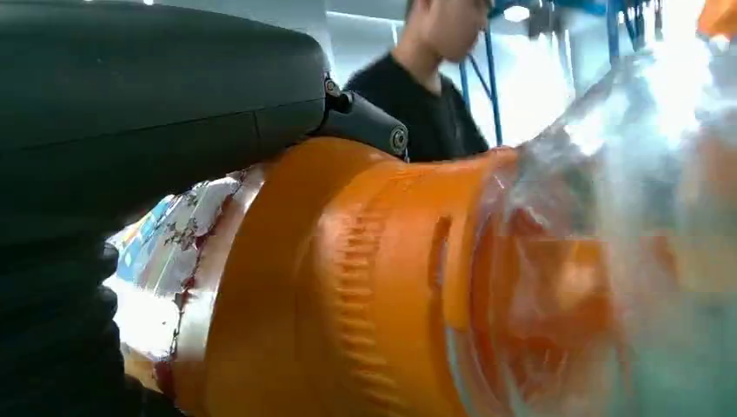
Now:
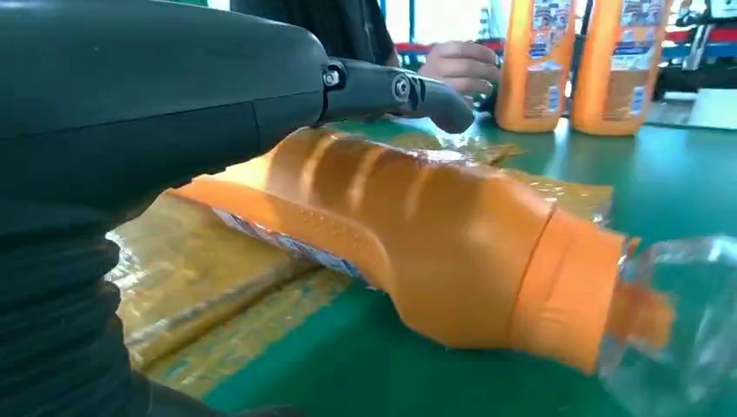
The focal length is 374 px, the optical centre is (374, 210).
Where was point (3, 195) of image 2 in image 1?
on the gripper
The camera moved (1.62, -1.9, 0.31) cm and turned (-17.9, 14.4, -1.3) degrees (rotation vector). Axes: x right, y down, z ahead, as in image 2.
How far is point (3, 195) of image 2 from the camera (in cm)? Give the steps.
Same point in image 1: it moves with the camera, so can't triangulate
Depth by eye ≈ 7.0 cm
